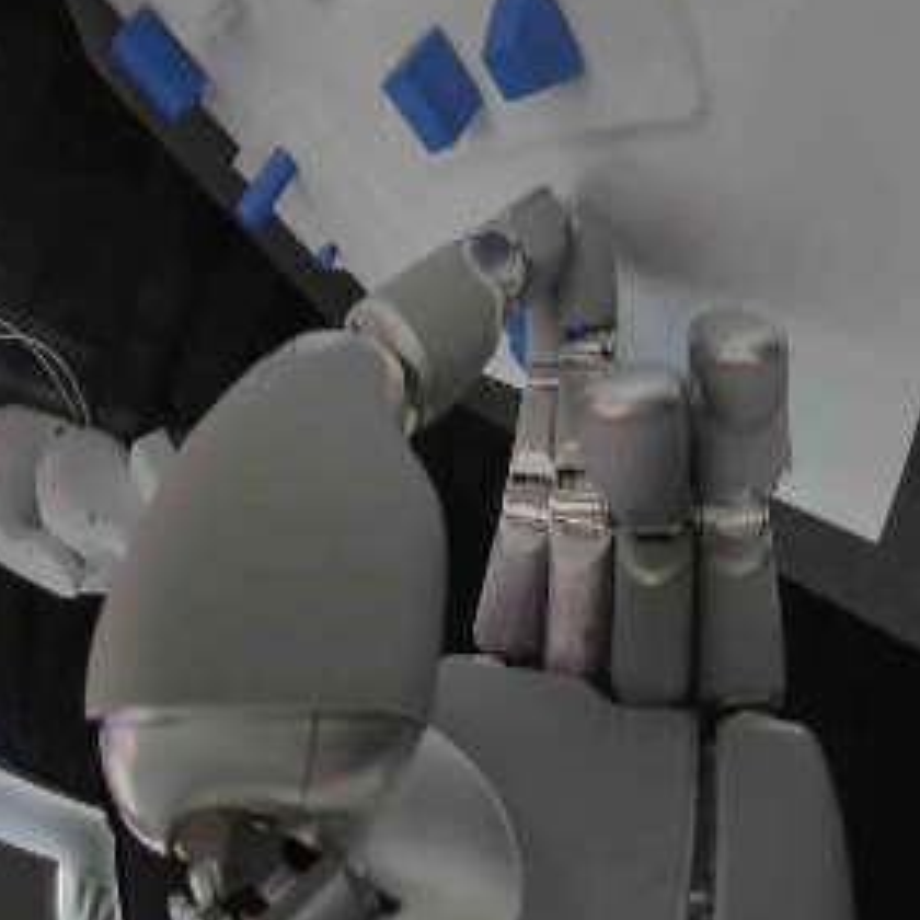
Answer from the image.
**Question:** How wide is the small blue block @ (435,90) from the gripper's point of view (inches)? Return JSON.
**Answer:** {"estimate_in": 0.7}

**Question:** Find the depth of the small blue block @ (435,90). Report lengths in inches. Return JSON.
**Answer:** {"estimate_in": 3.9}

